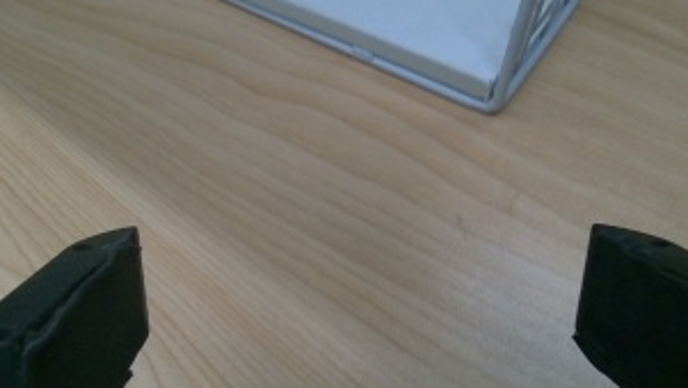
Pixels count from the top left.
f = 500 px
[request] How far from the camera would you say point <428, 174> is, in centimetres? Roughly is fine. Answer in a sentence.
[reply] From the lens, point <428, 174> is about 18 cm away.
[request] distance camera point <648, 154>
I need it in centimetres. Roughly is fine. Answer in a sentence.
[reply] From the lens, point <648, 154> is about 18 cm away.
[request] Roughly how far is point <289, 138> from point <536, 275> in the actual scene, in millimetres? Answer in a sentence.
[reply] Point <289, 138> and point <536, 275> sit about 101 mm from each other.
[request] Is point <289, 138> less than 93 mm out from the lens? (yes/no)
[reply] No
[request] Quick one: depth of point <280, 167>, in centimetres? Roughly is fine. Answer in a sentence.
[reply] Along the camera's viewing axis, point <280, 167> is 19 cm out.
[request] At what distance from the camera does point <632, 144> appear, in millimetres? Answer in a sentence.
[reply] The depth of point <632, 144> is 187 mm.
